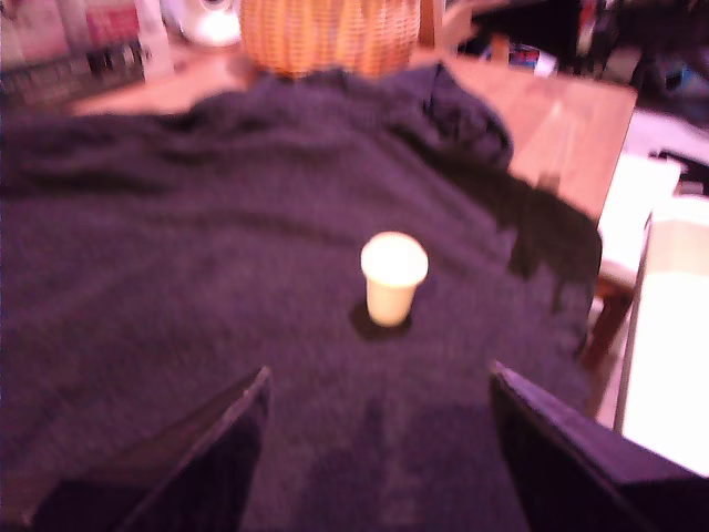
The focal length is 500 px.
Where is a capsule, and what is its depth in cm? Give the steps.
Pixel: (393, 278)
Edges: (366, 279), (423, 279)
Size in pixels = 423 - 366 = 57 px
Real size: about 3.1 cm
Depth = focal length * real size / size in pixels = 500 * 3.1 / 57 = 27.2 cm
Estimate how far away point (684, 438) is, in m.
0.233
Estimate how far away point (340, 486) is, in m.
0.212
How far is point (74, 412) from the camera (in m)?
0.229
